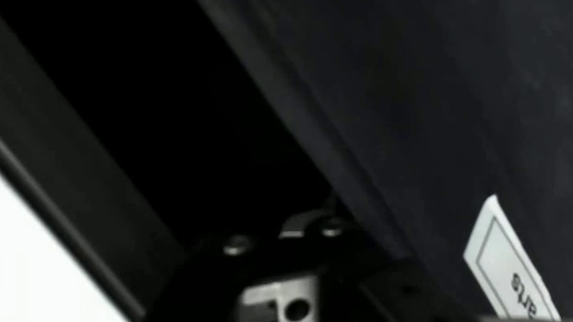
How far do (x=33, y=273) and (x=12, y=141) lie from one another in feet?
0.09

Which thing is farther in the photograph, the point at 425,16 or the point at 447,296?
the point at 425,16

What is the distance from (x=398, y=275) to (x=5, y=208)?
79 mm

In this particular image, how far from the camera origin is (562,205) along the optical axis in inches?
7.81

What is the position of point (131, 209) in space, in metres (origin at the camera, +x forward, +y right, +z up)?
(0.135, -0.032, -0.010)

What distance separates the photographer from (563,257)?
0.19m

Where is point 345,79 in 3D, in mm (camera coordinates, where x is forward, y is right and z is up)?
(130, 13, 18)

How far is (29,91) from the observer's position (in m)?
0.13

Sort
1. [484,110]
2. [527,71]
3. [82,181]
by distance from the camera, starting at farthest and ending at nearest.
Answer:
[527,71] > [484,110] > [82,181]

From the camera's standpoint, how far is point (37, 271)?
0.13m

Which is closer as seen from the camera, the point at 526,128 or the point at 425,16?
the point at 425,16

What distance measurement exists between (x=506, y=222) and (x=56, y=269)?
0.383 feet

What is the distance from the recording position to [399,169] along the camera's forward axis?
137 mm

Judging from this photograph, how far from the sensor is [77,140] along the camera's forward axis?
13.0 cm

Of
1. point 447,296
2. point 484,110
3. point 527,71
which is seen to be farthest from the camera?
point 527,71

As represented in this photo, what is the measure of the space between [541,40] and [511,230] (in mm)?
87

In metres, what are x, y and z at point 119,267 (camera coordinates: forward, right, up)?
(0.131, -0.034, -0.022)

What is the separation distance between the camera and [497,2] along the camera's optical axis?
0.639 ft

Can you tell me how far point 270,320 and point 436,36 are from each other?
91 mm

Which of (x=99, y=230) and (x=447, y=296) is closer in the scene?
(x=447, y=296)

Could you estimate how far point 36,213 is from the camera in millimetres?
127

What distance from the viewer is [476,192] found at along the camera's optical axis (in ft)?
0.52

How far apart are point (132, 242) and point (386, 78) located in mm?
67
